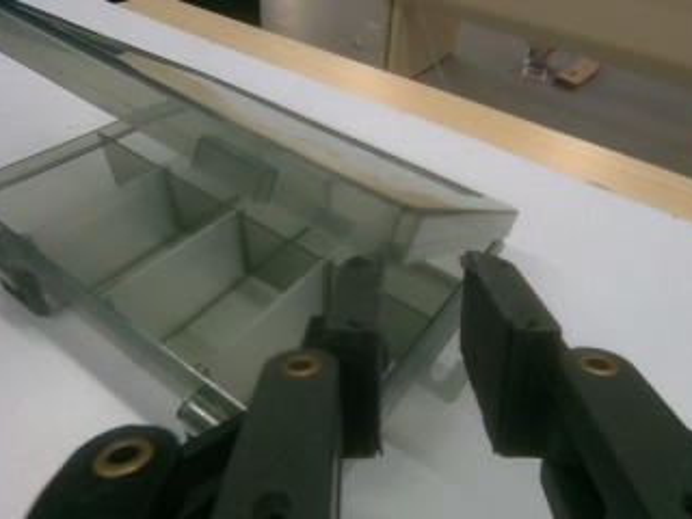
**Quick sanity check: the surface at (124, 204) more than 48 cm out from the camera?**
no

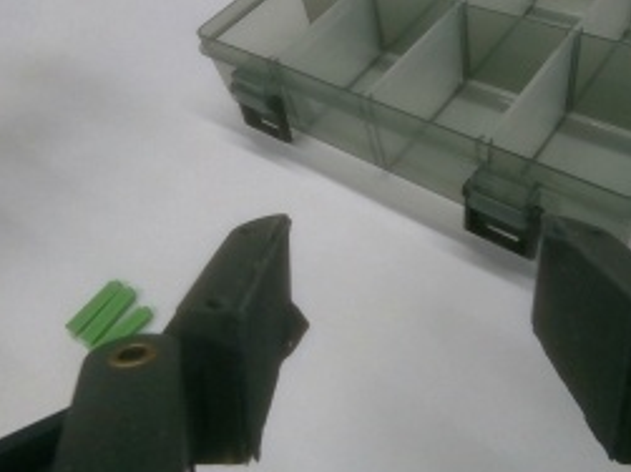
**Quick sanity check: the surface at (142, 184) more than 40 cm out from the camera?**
no

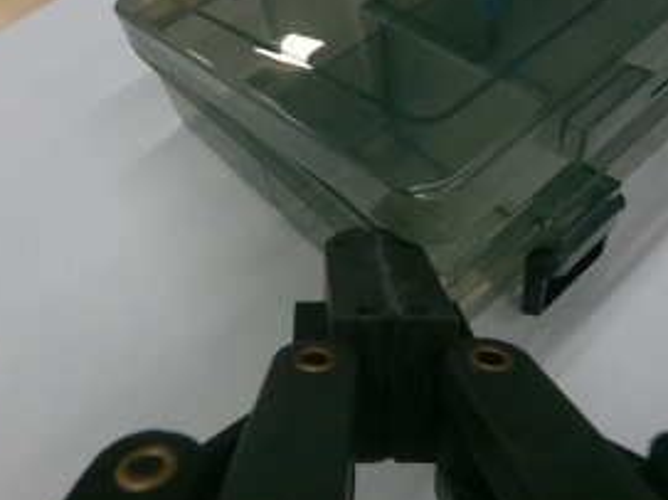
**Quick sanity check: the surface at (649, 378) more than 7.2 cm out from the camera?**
yes

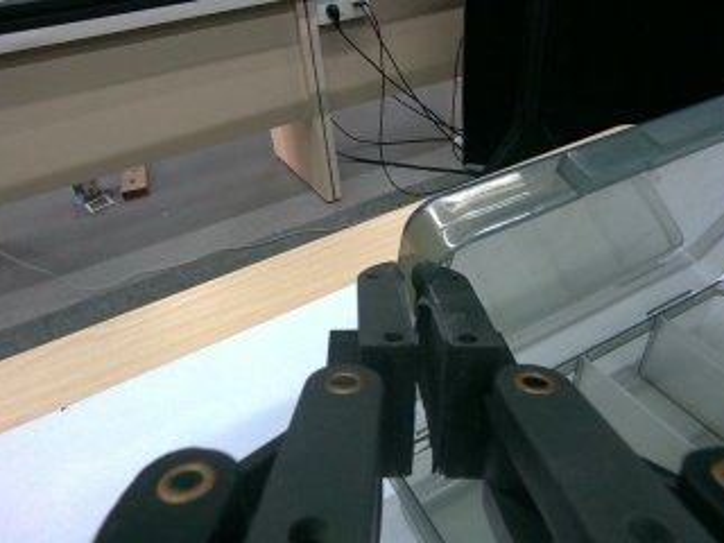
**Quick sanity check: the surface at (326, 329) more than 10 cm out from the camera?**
yes

